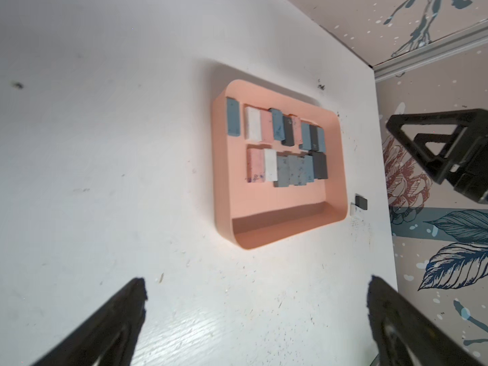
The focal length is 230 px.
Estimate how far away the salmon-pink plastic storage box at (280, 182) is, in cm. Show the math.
Physical span ≈ 19.1 cm
Edges: (277, 93), (282, 238)
Span in pixels = √((282 − 277)² + (238 − 93)²) = 145 px
Depth = focal length × physical span / span in pixels = 230 × 19.1 / 145 = 30.3 cm
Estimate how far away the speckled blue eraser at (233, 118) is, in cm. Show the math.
Physical span ≈ 4.7 cm
Edges: (232, 98), (234, 136)
Span in pixels = √((234 − 232)² + (136 − 98)²) = 38 px
Depth = focal length × physical span / span in pixels = 230 × 4.7 / 38 = 28.4 cm
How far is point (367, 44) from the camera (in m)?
0.659
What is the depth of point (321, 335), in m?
0.388
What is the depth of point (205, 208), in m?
0.267
